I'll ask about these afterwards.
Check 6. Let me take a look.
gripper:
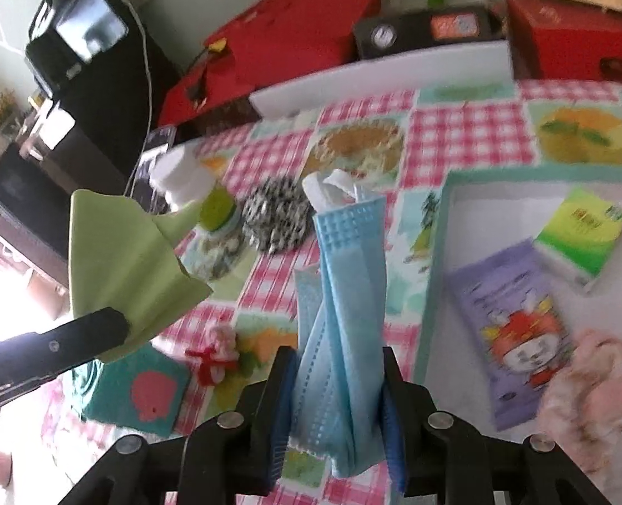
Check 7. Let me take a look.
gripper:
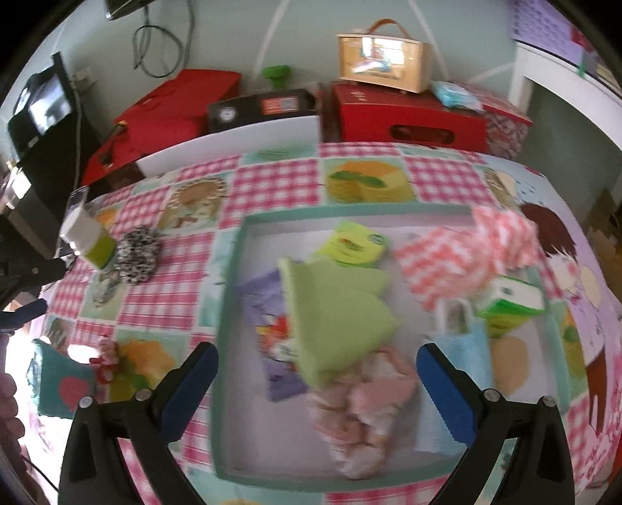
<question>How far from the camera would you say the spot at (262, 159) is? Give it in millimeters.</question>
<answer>326</answer>
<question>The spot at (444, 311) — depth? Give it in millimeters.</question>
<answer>145</answer>
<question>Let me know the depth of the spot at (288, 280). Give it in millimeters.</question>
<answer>164</answer>
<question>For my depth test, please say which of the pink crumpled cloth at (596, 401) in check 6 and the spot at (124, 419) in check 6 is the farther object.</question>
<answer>spot at (124, 419) in check 6</answer>
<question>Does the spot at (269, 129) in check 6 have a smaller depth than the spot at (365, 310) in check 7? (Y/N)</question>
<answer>N</answer>
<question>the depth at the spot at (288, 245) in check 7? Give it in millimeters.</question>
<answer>234</answer>
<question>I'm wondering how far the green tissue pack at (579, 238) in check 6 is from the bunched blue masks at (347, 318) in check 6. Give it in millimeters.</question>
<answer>169</answer>
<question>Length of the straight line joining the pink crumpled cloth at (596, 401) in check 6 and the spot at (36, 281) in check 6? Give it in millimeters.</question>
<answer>2198</answer>
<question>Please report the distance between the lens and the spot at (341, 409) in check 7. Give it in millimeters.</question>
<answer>128</answer>
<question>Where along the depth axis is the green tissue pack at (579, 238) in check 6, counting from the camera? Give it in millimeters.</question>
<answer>158</answer>
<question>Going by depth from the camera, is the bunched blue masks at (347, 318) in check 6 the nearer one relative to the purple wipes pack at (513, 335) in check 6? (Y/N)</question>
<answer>Y</answer>
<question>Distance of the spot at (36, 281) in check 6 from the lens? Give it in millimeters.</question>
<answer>1485</answer>
